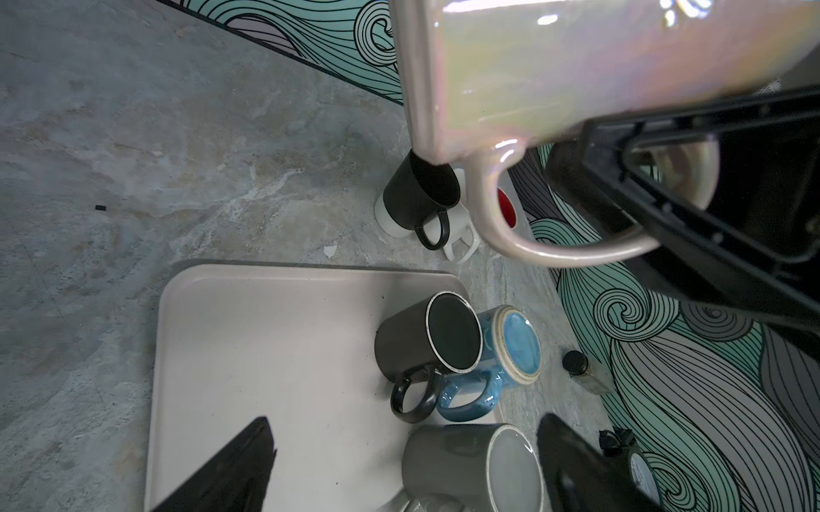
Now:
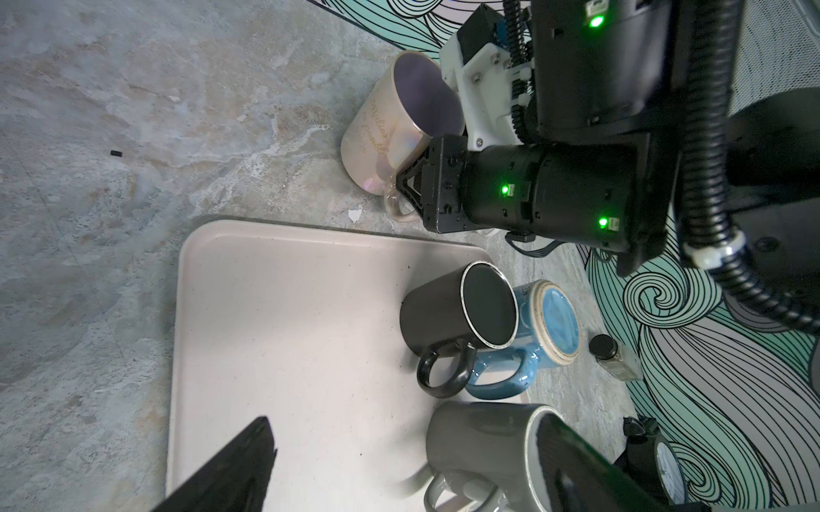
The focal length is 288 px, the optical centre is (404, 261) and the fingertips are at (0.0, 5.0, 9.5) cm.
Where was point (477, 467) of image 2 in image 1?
[449, 489]
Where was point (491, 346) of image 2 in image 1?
[455, 371]
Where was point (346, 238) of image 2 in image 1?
[321, 273]
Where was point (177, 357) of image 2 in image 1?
[156, 398]
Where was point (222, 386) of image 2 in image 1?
[199, 423]
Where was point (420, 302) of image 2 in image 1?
[392, 331]
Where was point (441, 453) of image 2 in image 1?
[416, 477]
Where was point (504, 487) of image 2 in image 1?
[470, 506]
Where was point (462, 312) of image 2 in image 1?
[428, 341]
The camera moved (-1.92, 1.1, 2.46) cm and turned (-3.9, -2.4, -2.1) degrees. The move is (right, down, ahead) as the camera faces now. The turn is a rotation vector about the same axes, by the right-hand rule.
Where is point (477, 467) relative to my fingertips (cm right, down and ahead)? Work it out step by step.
In image 1: (449, 489)
Lens distortion: small
Corrected for the turn = (449, 489) rotated by (3.9, 2.4, 2.1) degrees = (451, 462)
Parallax in x = 451 - 477 = -26 px
Pixels from centre = 451 - 404 = 47 px
Depth = (focal length * move right - pixels from centre * move ahead) / parallax = (288 * (-1.92) - 47 * 2.46) / (-26) = (-552.96 - 115.62) / (-26) = -668.58 / (-26) = 25.7 cm
Right of the camera: about 6.6 cm
Down from the camera: about 17.3 cm
Offset = (right, down, depth) - fingertips = (6.6, 17.3, 25.7) - (0.0, 5.0, 9.5) = (6.6, 12.3, 16.2) cm
Is that point where the fingertips would close? no
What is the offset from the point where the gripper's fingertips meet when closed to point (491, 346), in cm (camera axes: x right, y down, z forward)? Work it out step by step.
In image 1: (455, 371)
Lens distortion: small
Corrected for the turn = (455, 371) rotated by (3.9, 2.4, 2.1) degrees = (463, 352)
Parallax in x = 463 - 491 = -28 px
Pixels from centre = 463 - 404 = 59 px
Depth = (focal length * move right - pixels from centre * move ahead) / parallax = (288 * (-1.92) - 59 * 2.46) / (-28) = (-552.96 - 145.14) / (-28) = -698.1 / (-28) = 24.9 cm
Right of the camera: about 7.5 cm
Down from the camera: about 6.9 cm
Offset = (right, down, depth) - fingertips = (7.5, 6.9, 24.9) - (0.0, 5.0, 9.5) = (7.5, 1.9, 15.4) cm
Is that point where the fingertips would close? no
